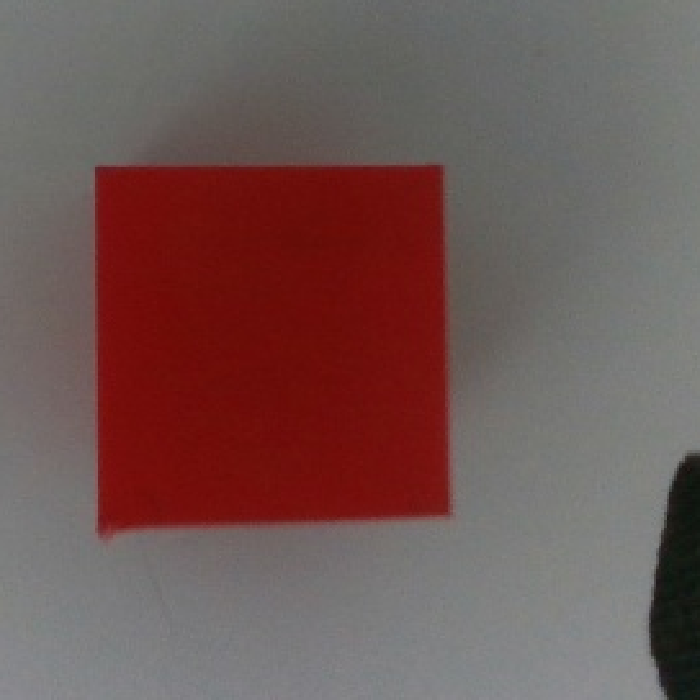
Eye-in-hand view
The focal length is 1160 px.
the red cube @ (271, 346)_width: 5 cm.
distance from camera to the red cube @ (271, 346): 15 cm.
